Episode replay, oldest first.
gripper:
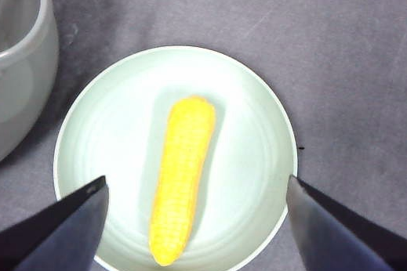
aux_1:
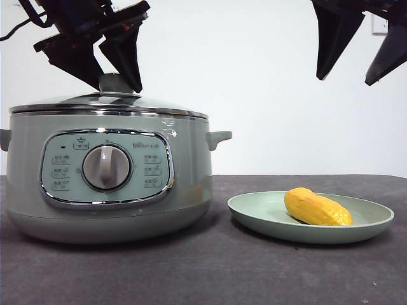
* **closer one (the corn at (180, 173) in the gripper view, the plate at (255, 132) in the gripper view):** The corn.
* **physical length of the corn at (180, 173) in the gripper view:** 13.6 cm.
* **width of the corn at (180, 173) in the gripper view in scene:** 3.2 cm.
